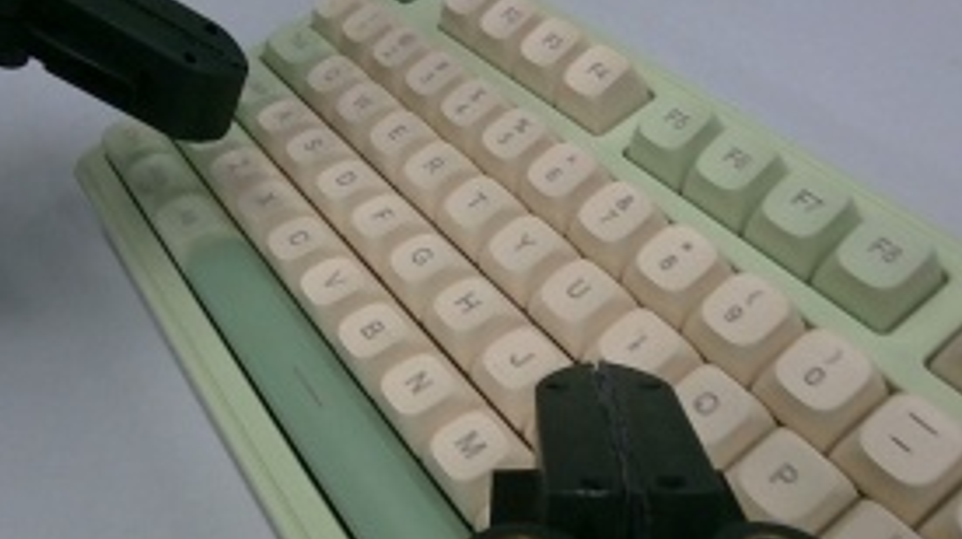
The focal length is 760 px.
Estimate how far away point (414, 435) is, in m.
0.149
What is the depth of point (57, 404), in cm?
20.5
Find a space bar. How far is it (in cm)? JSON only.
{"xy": [390, 505], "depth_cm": 14.2}
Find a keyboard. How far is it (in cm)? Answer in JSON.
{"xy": [484, 208], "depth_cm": 17.8}
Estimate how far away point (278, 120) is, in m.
0.212
